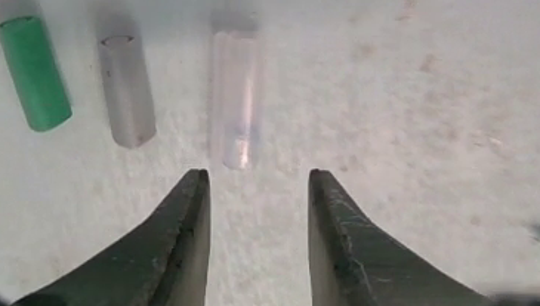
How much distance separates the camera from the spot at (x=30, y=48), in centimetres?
Its depth is about 16.9 centimetres.

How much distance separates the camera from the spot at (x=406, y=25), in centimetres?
Its depth is about 18.6 centimetres.

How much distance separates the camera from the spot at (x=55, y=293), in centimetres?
Its depth is about 8.1 centimetres.

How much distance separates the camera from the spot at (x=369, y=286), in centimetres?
Its depth is about 8.3 centimetres.

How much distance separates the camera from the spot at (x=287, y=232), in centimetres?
Its depth is about 21.4 centimetres.

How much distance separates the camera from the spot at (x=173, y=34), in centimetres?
Its depth is about 17.9 centimetres.

